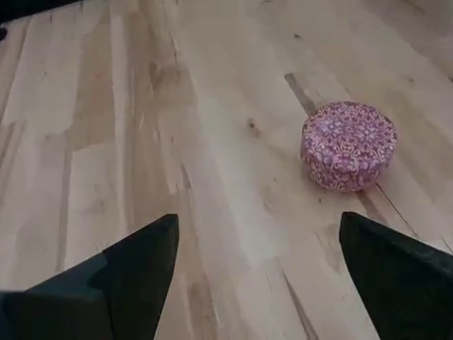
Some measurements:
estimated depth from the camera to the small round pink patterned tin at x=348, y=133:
204 mm.
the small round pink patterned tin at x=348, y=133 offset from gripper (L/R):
68 mm to the right.
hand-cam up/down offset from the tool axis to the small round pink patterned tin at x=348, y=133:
8 mm up.
